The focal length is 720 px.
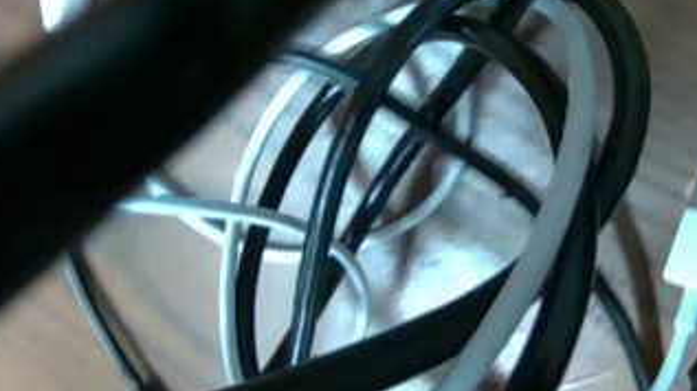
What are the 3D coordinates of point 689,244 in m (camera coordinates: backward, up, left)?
(-0.122, -0.009, -0.062)

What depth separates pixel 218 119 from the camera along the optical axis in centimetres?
17.7

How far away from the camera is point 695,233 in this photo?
0.399ft

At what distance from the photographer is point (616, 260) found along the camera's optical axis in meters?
0.146

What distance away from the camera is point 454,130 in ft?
0.500

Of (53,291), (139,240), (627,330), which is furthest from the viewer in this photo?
(53,291)

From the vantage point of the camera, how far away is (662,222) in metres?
0.138

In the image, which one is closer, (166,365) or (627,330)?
(627,330)

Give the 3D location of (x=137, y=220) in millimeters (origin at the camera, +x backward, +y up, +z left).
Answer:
(-205, -7, 56)

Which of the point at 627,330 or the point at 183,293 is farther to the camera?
the point at 183,293

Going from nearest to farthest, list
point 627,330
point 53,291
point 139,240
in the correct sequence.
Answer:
1. point 627,330
2. point 139,240
3. point 53,291

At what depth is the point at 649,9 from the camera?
125 millimetres

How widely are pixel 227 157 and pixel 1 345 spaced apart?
0.130m

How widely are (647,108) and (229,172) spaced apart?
0.103 metres

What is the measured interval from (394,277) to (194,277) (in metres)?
0.061

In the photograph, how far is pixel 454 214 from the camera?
16.0cm

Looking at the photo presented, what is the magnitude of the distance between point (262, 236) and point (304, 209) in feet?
0.038

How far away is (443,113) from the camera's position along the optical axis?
0.486 feet

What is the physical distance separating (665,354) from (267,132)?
0.340ft

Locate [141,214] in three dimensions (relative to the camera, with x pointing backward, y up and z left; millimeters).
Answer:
(-202, -6, 54)

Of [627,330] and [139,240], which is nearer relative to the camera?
[627,330]

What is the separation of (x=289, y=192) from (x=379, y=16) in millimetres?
49

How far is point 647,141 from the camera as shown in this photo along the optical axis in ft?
0.439
